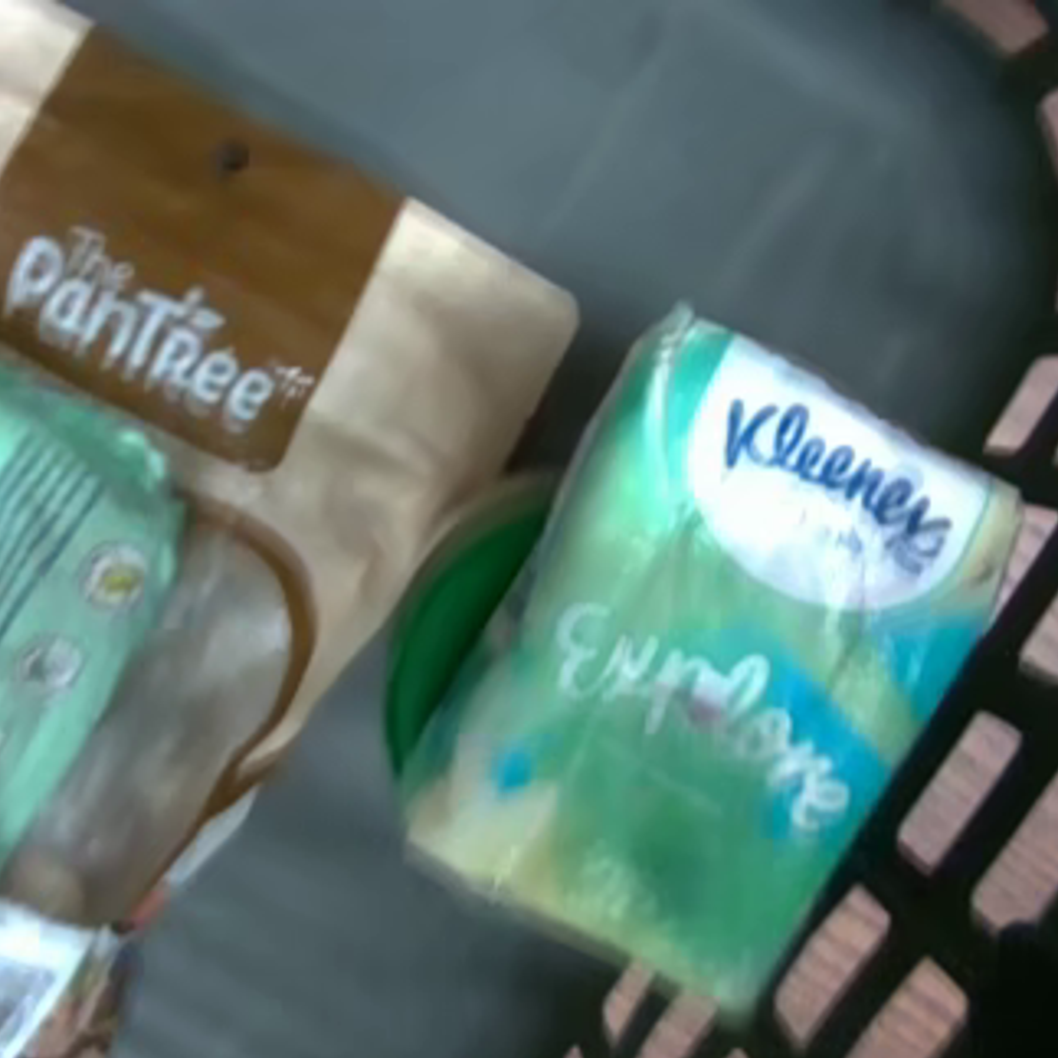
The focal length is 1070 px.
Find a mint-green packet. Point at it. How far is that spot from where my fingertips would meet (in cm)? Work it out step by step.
Where the fingertips would meet: pixel (451, 968), depth ≈ 9.5 cm
Mint-green packet: pixel (738, 623), depth ≈ 12.6 cm
Forward = object depth − fingertip depth = 12.6 − 9.5 = 3.1 cm
Right of the fingertips ≈ 3.4 cm
Down from the fingertips ≈ -3.0 cm
Total distance = √(forward² + right² + down²) = √(3.1² + 3.4² + (-3.0)²) = 5.5 cm
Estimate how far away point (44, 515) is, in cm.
18.4
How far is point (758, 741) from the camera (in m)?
0.128
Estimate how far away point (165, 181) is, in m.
0.202
